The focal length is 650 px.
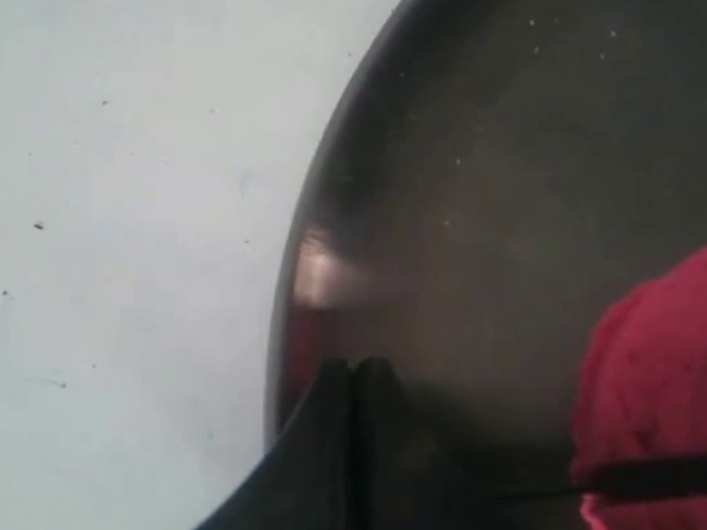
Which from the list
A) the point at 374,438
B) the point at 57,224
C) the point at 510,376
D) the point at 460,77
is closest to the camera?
the point at 374,438

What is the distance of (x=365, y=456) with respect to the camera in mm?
87

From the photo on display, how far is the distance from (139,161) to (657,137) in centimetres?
12.8

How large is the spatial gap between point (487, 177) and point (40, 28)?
0.520 ft

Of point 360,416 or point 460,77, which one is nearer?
point 360,416

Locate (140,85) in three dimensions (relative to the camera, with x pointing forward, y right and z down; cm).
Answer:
(18.7, -6.1, -5.2)

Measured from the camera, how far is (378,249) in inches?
5.75

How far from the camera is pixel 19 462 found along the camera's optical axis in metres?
0.162

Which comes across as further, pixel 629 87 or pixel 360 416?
pixel 629 87

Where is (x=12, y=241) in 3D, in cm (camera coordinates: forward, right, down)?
(18.6, -9.6, -0.7)

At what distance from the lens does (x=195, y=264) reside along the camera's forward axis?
0.162m

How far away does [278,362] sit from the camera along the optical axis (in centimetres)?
14.5

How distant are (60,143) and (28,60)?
3.8 cm

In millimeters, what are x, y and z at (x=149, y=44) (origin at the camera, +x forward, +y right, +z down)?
(191, -60, -65)

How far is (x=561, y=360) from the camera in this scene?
0.416 ft

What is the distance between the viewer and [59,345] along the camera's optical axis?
16.9 cm

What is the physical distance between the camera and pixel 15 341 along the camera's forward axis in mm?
174

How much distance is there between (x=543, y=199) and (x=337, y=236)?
0.046 meters

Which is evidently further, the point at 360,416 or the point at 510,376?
the point at 510,376

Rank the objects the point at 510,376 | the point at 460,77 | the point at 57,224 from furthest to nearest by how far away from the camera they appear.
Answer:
the point at 57,224, the point at 460,77, the point at 510,376

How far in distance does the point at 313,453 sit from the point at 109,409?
9.0cm

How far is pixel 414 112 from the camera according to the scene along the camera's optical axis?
151 millimetres

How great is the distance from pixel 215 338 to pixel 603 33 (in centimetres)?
11.0
